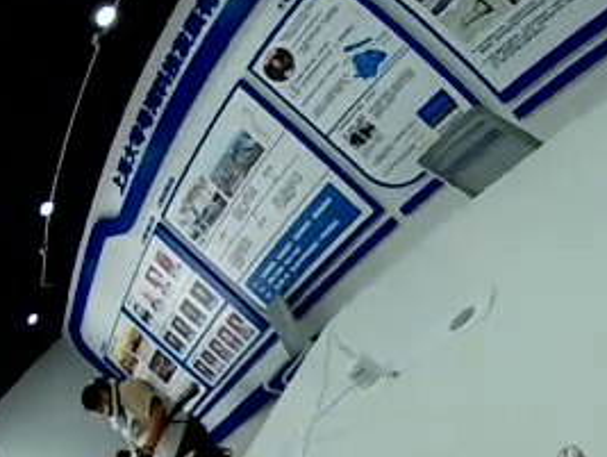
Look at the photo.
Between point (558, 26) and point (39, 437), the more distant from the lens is point (39, 437).
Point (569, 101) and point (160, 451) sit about 2.85 meters from each other.
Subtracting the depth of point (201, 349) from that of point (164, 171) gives -0.68 meters.
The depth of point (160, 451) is 2.54 meters.
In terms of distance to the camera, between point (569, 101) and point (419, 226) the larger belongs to point (419, 226).
